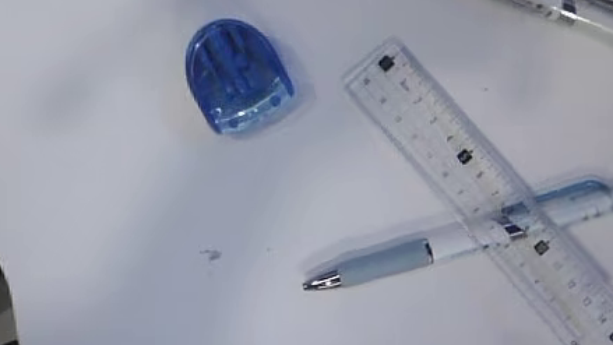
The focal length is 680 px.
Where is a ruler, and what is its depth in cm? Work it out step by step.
Location: (395, 92)
Edges: (466, 226), (521, 179)
Size in the image = sqrt((521 - 466)**2 + (226 - 179)**2) = 72 px
True size ~ 3.0 cm
Depth = focal length * true size / size in the image = 680 * 3.0 / 72 = 28.3 cm
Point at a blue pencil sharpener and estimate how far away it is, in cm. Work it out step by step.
Location: (240, 85)
Edges: (209, 23), (260, 125)
Size in the image = sqrt((260 - 209)**2 + (125 - 23)**2) = 114 px
True size ~ 4.2 cm
Depth = focal length * true size / size in the image = 680 * 4.2 / 114 = 25.1 cm
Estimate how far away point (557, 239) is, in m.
0.289
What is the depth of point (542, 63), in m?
0.282
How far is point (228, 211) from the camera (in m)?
0.288
